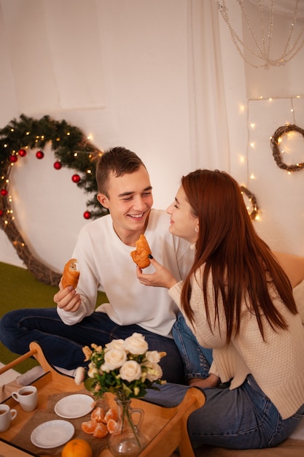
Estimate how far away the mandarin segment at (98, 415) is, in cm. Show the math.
Endpoints: (97, 407), (97, 422)
Real size ~ 5.7 cm
Size in the image = 422 - 407 = 15 px
Focal length ~ 480 px
Distance from the camera = focal length * real size / size in the image = 480 * 5.7 / 15 = 182.4 cm
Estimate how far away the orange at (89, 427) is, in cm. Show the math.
Endpoints: (81, 425), (97, 425)
Real size ~ 6.0 cm
Size in the image = 97 - 81 = 16 px
Distance from the camera = focal length * real size / size in the image = 480 * 6.0 / 16 = 180.0 cm
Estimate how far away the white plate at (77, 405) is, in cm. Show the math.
Endpoints: (54, 409), (95, 403)
Real size ~ 17.2 cm
Size in the image = sqrt((95 - 54)**2 + (409 - 403)**2) = 41 px
Distance from the camera = focal length * real size / size in the image = 480 * 17.2 / 41 = 201.4 cm
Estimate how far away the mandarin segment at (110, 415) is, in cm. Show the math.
Endpoints: (113, 408), (106, 423)
Real size ~ 6.2 cm
Size in the image = sqrt((113 - 106)**2 + (423 - 408)**2) = 17 px
Distance from the camera = focal length * real size / size in the image = 480 * 6.2 / 17 = 175.1 cm
